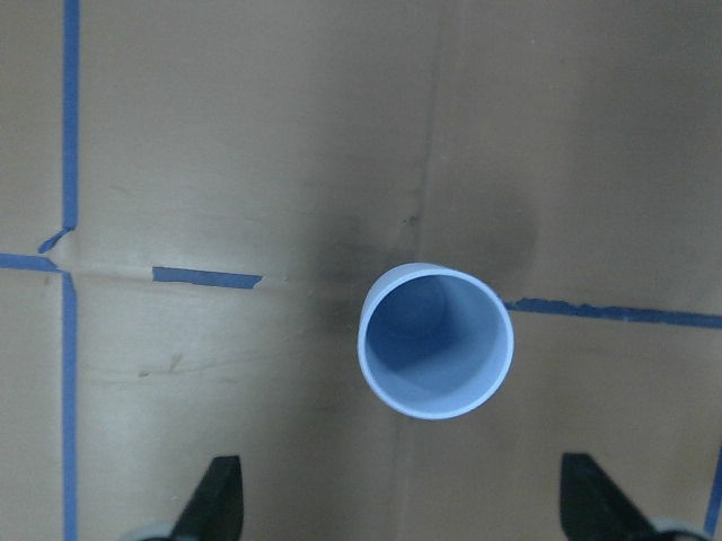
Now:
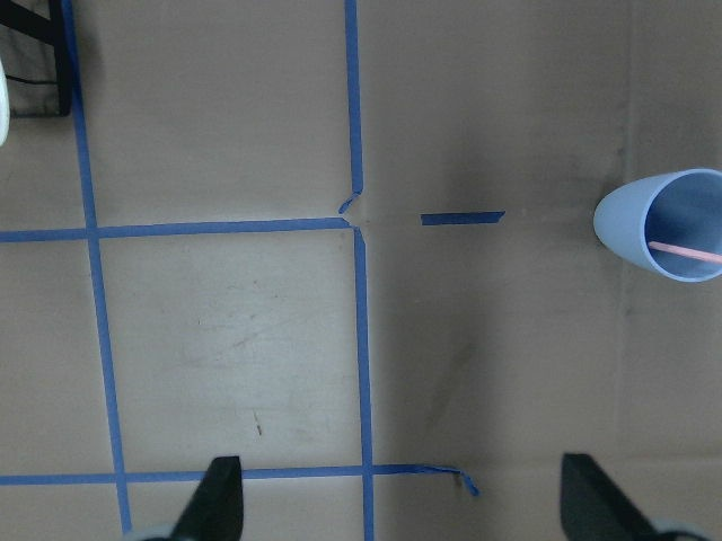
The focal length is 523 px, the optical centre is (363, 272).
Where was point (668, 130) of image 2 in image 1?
[474, 200]
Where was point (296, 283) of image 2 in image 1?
out of view
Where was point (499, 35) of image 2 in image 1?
[268, 50]
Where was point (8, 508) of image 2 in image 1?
out of view
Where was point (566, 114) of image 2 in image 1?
[348, 163]
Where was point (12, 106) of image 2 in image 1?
out of view
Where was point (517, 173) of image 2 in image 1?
[280, 229]
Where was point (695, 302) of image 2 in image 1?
[492, 415]
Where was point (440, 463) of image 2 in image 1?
out of view
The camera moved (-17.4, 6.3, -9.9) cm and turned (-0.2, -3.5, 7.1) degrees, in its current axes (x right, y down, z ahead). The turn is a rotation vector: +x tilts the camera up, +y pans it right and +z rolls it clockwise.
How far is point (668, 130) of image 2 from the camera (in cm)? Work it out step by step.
Same point in image 1: (474, 200)
Lens distortion: small
Corrected for the turn = (474, 200) rotated by (0.2, 3.5, -7.1) degrees = (498, 182)
Shift in x = 498 - 668 = -170 px
Pixels from centre = 498 - 363 = 135 px
Depth = (focal length * move right - pixels from centre * move ahead) / shift = (523 * (-17.4) - 135 * (-9.9)) / (-170) = (-9100.2 - (-1336.5)) / (-170) = -7763.7 / (-170) = 45.7 cm
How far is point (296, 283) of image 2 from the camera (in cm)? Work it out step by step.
Same point in image 1: out of view, so can't triangulate
Depth ≈ 47.8 cm
